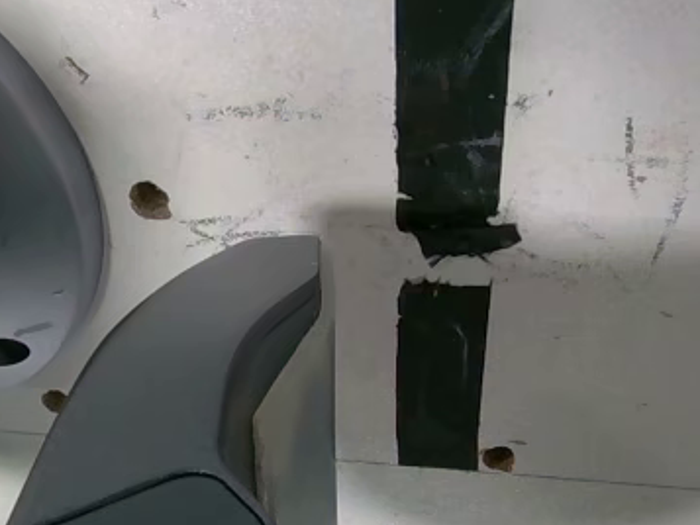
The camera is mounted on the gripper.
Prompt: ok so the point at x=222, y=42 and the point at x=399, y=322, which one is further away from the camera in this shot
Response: The point at x=399, y=322.

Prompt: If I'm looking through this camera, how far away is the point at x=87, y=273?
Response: 15.6 centimeters.

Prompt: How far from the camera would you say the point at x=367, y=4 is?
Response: 13.3 centimeters.

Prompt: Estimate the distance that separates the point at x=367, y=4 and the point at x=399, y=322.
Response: 6.4 centimeters.

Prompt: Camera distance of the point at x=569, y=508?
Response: 18.5 centimeters.

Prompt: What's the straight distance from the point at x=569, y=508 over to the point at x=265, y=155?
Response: 11.3 centimeters.

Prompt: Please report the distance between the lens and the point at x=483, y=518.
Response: 19.1 centimeters.

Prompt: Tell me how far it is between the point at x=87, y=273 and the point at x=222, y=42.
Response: 5.5 centimeters.

